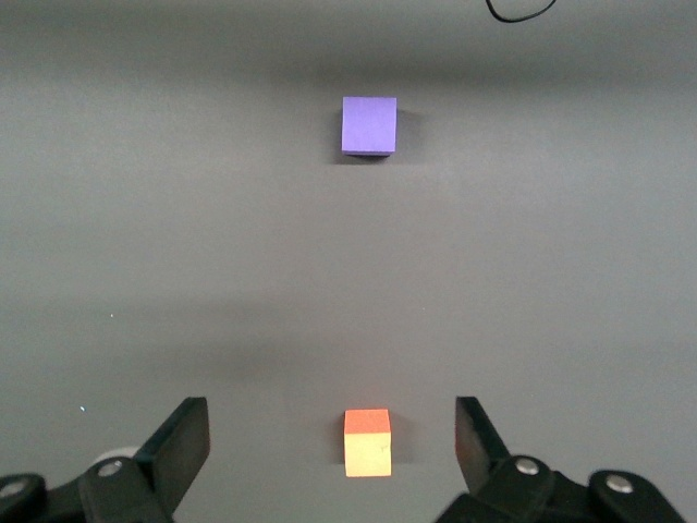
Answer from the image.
[INFO] pixel column 644, row 57 or pixel column 415, row 500 farther away: Pixel column 415, row 500.
[INFO] camera range to pixel column 249, row 405: 604 mm.
[INFO] nearer to lens (pixel column 78, row 291 / pixel column 459, row 438): Pixel column 459, row 438.
